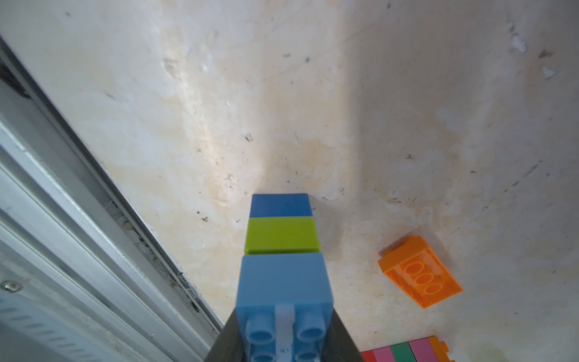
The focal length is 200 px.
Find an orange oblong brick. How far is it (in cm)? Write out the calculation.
Location: (411, 264)
Edges: (401, 289), (439, 259)
Size in the image = sqrt((439 - 401)^2 + (289 - 259)^2) = 48 px
Real size ≈ 3.2 cm
Depth = focal length * real size / size in the image = 200 * 3.2 / 48 = 13.3 cm
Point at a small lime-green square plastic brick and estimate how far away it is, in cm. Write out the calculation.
Location: (276, 235)
Edges: (246, 235), (316, 234)
Size in the image = sqrt((316 - 246)^2 + (235 - 234)^2) = 70 px
Real size ≈ 3.0 cm
Depth = focal length * real size / size in the image = 200 * 3.0 / 70 = 8.6 cm
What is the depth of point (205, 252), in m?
0.134
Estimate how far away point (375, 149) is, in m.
0.101
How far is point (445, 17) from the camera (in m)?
0.075
